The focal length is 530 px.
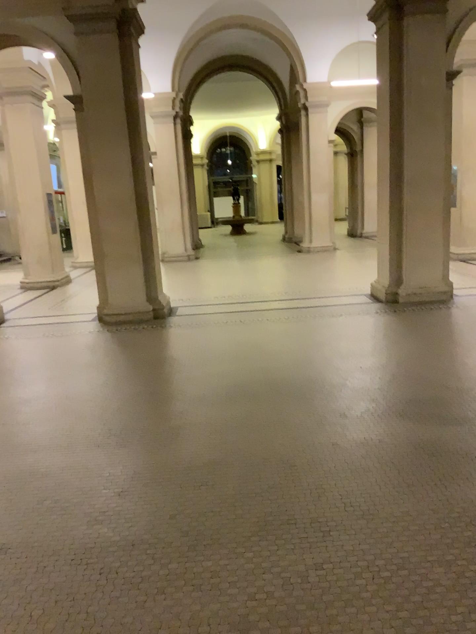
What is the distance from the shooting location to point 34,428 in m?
4.05

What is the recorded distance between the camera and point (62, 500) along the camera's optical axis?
3.05 meters

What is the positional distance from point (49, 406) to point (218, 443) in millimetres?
1672

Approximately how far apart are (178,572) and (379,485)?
4.09ft

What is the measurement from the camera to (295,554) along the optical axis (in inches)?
96.8

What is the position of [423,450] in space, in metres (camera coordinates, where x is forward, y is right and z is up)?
(3.34, 1.19, -0.89)

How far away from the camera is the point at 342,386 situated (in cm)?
452

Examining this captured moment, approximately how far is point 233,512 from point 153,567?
0.54 meters

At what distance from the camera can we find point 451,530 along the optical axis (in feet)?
8.43

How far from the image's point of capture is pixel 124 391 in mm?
4688

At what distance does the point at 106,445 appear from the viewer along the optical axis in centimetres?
369

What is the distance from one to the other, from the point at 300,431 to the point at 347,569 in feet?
4.69

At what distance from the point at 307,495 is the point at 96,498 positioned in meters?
1.21

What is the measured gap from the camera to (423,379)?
456 centimetres

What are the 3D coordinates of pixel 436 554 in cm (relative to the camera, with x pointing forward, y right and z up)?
(240, 91, -112)

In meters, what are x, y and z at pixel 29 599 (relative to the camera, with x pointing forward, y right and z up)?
(2.28, -0.89, -1.25)

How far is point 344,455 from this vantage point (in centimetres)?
336
